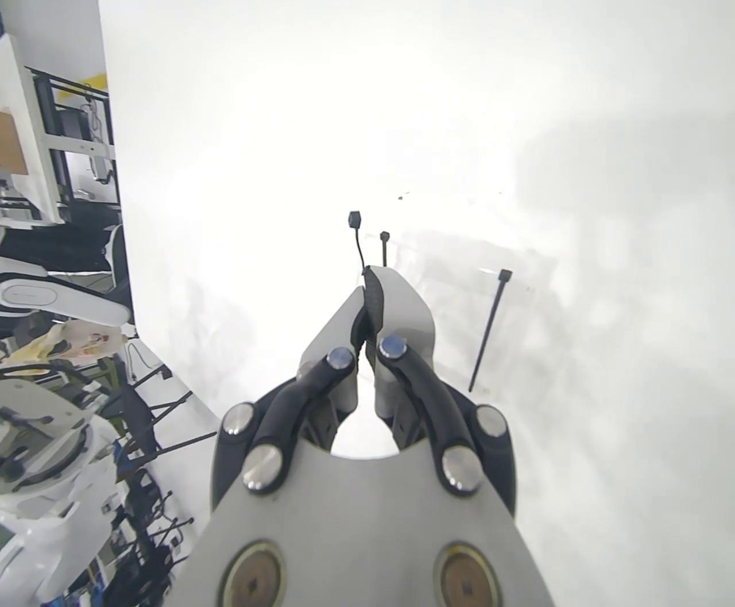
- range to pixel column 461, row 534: 4.9 centimetres.
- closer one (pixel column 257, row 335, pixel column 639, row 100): Pixel column 639, row 100.
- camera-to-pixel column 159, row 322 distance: 46.6 centimetres.
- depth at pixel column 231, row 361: 36.1 centimetres.
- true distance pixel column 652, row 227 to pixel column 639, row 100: 5.5 centimetres.
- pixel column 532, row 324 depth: 14.9 centimetres.
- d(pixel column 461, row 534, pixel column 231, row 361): 39.6 centimetres.
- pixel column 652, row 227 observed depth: 11.6 centimetres.
